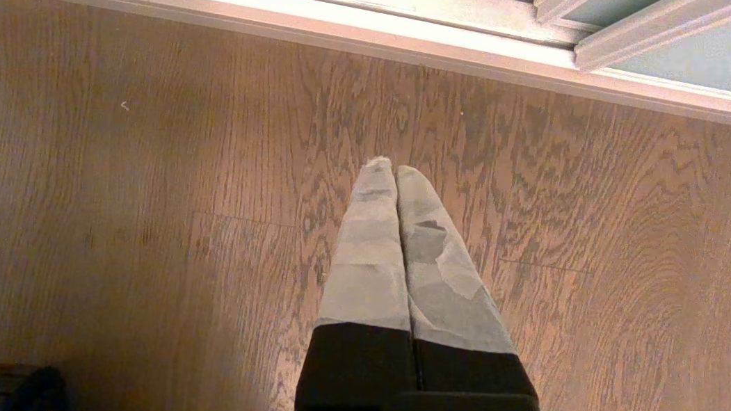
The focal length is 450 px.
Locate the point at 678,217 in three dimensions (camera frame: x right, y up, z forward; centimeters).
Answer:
(40.0, -1.5, 58.5)

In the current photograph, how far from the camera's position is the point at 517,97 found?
550 mm

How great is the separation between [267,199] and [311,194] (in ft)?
0.175

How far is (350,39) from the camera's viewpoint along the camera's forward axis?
503 millimetres

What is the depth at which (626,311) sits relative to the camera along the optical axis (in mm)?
590

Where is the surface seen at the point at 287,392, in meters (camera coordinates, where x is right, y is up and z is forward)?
(-0.098, -0.233, 0.556)

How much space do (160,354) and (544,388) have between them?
1.597 feet

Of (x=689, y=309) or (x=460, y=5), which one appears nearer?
(x=460, y=5)

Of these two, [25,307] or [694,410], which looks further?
[694,410]

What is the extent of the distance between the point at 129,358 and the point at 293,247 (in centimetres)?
24.1

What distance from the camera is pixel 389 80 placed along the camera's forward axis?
53.5 cm

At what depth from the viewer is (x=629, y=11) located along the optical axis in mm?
403

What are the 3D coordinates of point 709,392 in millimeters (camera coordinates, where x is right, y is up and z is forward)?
(458, -250, 613)

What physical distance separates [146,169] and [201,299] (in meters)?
0.168

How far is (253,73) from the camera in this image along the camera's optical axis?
52.0 centimetres

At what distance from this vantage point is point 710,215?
0.589 metres

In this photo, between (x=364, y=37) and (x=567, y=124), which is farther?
(x=567, y=124)

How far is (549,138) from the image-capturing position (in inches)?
21.98

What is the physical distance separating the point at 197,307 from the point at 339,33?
1.176ft

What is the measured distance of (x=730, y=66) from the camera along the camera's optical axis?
40.2 centimetres

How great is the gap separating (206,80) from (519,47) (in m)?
0.351
